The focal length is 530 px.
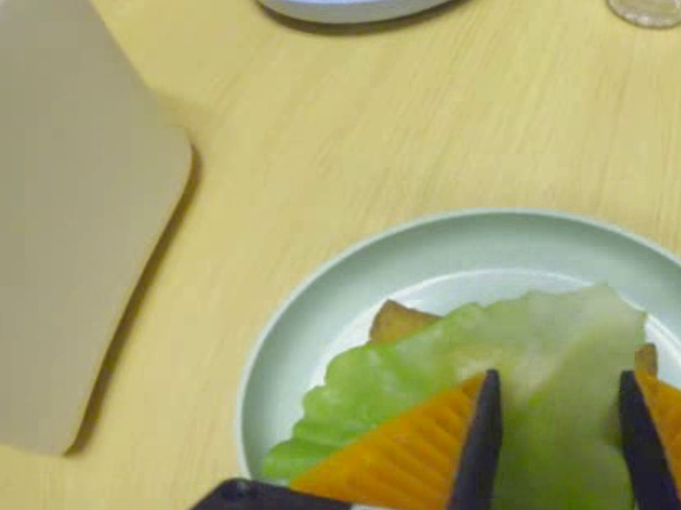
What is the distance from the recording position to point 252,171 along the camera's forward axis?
0.282 m

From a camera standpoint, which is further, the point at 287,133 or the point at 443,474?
the point at 287,133

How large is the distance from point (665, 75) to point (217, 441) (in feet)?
1.085

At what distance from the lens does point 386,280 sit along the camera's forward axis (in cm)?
22.2

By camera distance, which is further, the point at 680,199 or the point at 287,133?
the point at 287,133

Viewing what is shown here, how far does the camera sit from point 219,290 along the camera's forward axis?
0.253 meters

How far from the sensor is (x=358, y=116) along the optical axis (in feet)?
0.934

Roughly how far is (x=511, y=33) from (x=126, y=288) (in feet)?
0.915

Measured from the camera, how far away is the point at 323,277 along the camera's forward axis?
0.207 meters

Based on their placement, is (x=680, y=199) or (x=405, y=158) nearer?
(x=680, y=199)

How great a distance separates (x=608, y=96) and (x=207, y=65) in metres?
0.258

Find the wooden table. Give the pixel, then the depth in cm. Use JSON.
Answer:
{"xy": [653, 125], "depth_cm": 24.0}

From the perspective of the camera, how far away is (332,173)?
270mm

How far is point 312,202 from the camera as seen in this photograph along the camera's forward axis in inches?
10.39

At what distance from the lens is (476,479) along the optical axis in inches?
4.09

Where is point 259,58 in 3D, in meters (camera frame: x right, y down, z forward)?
(-0.061, -0.137, 0.324)

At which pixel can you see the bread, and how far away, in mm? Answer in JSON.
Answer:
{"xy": [401, 320], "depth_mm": 201}

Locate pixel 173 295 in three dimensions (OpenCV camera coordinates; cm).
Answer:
(-8.6, 2.6, 25.8)

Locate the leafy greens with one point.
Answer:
[565, 439]

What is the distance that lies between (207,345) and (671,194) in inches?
9.39
